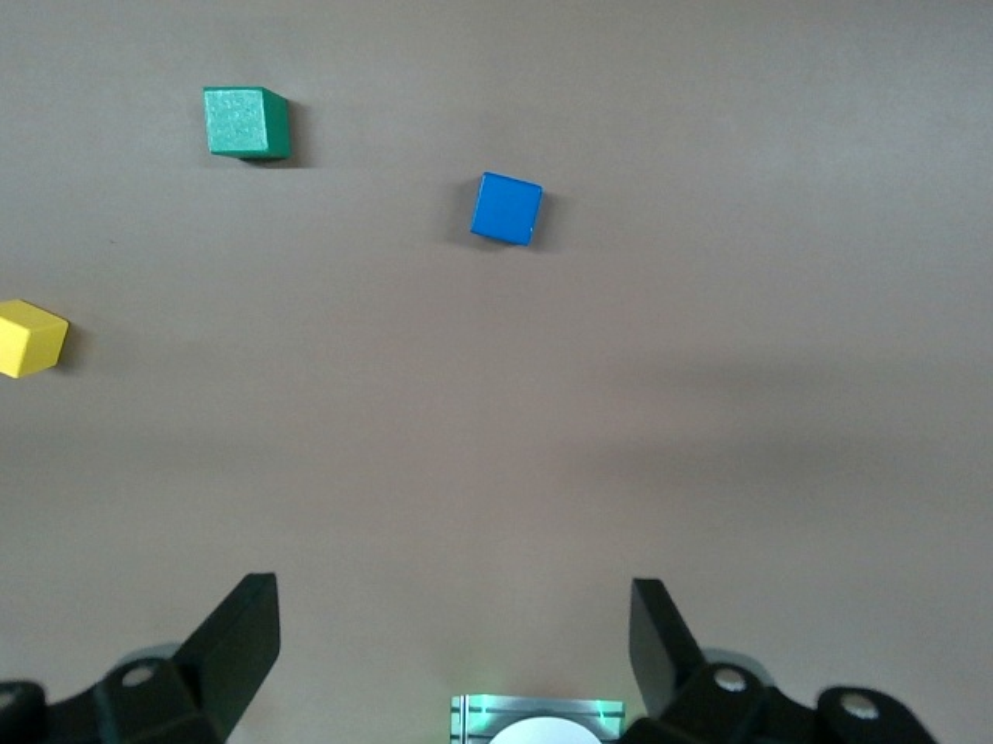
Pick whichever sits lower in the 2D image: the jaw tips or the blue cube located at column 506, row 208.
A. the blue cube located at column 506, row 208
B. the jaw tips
B. the jaw tips

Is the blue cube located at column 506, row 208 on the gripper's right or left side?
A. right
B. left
A. right

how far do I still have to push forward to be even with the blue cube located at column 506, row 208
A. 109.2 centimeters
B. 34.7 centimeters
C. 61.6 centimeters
B. 34.7 centimeters

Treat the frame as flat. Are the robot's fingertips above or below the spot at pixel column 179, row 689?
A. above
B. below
A. above

